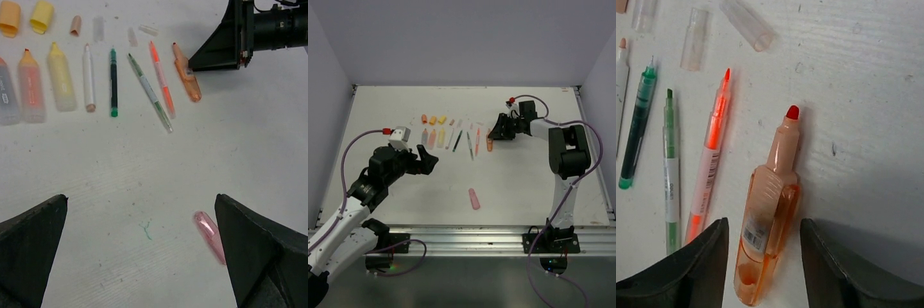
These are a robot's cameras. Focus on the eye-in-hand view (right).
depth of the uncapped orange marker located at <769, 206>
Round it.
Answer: around 0.14 m
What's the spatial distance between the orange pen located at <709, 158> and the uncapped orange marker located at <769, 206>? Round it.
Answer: around 0.06 m
